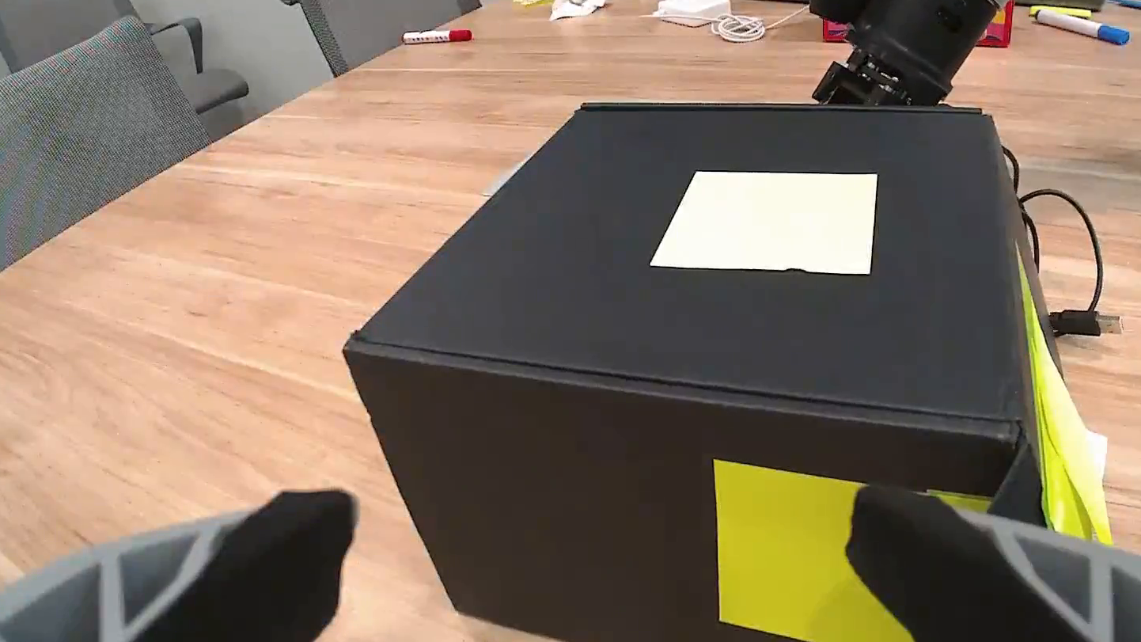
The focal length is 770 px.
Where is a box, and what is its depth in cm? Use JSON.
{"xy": [697, 306], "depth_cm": 25.0}
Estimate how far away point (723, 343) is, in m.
0.23
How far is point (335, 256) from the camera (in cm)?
65.2
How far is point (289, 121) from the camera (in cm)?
101.2
